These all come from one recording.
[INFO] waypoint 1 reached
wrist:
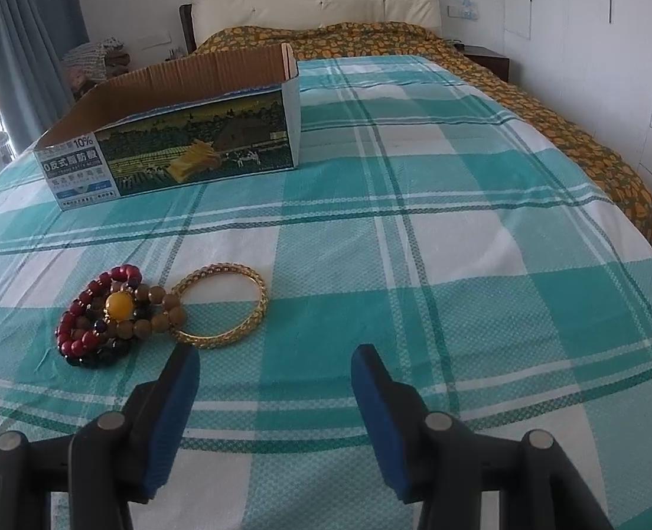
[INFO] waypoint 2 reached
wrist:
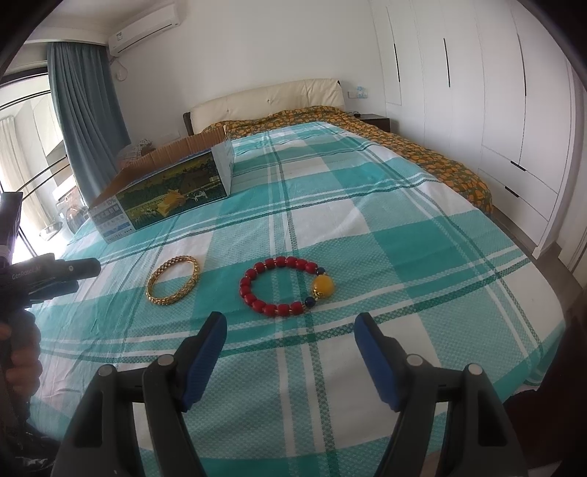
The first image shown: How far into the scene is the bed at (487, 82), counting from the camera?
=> 142.5 cm
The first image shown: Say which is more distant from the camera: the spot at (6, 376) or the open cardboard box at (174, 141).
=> The open cardboard box at (174, 141)
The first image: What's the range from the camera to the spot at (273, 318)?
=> 20.9 cm
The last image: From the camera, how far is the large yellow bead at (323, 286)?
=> 16.3 cm
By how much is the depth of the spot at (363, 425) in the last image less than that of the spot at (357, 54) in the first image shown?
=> 171.4 cm
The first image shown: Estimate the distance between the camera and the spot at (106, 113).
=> 42.8 cm
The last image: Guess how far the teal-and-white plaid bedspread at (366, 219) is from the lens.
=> 23.0 cm
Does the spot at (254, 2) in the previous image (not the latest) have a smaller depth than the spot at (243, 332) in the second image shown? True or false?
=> False
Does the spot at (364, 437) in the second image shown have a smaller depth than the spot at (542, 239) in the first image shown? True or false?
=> True
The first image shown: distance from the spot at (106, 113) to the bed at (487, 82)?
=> 160.5 cm
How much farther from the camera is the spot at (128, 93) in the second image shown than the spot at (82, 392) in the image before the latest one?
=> 142.1 cm
